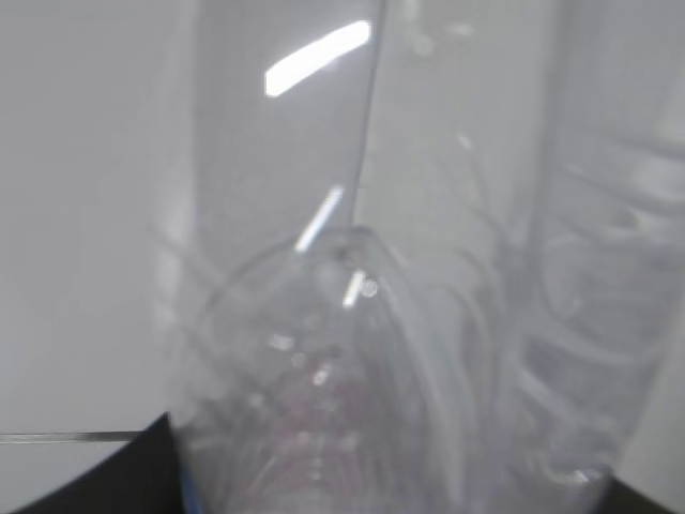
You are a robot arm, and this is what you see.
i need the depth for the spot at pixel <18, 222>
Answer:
Around 11.5 in
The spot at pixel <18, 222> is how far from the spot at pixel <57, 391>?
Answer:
Around 4.0 in
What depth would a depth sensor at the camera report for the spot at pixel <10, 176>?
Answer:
Around 11.4 in
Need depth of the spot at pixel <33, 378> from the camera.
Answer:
Around 12.2 in
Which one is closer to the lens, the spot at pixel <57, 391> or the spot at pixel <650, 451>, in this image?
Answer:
The spot at pixel <650, 451>
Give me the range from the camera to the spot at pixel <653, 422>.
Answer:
Around 10.4 in
